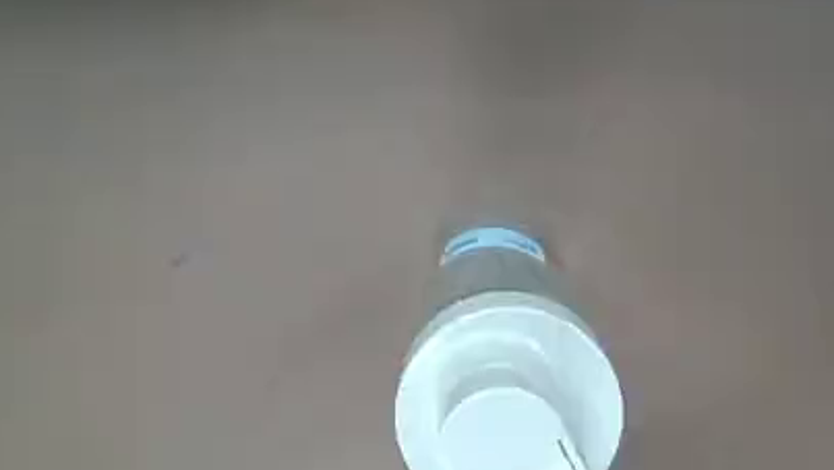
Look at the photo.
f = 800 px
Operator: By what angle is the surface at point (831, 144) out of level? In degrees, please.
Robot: 0 deg
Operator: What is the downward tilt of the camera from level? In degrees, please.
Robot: 81 deg
